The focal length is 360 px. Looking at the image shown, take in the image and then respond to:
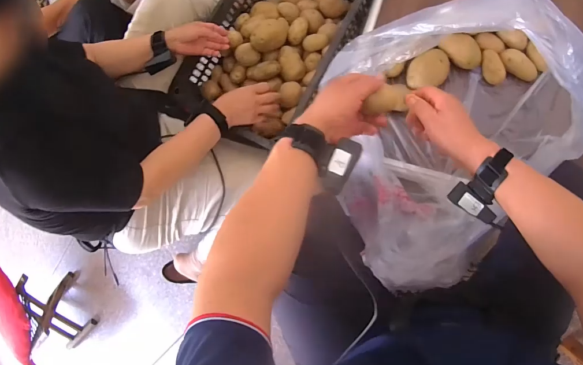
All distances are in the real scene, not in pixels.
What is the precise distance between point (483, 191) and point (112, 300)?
4.496ft

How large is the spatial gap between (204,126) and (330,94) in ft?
0.988

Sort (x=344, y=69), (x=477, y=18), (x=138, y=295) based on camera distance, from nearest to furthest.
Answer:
(x=477, y=18)
(x=344, y=69)
(x=138, y=295)

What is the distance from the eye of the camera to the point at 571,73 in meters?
0.401

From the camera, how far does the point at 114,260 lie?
128.0 cm

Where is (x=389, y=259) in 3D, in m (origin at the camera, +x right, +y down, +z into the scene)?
(0.164, 0.134, 0.584)

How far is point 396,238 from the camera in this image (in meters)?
0.590

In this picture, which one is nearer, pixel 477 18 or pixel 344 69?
pixel 477 18

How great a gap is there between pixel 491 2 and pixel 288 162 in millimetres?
403

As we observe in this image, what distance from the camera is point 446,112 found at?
45.1cm

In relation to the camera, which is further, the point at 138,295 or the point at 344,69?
the point at 138,295

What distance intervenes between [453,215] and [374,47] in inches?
12.52

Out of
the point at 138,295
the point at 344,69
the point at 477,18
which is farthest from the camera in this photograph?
the point at 138,295

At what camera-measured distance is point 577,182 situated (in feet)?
1.436

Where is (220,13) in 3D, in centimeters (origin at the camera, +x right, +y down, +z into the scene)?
(-19.9, -43.5, 85.0)

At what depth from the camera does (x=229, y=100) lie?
70.4 centimetres

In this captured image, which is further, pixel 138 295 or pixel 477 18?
pixel 138 295

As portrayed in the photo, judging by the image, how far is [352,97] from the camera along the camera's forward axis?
0.464 m

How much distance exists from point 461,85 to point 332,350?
54.4 cm

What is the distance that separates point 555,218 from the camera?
1.022ft

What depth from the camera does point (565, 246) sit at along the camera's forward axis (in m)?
0.299

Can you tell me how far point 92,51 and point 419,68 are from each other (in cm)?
72.6

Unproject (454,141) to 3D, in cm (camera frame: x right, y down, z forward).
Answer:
(21.3, -5.2, 42.9)
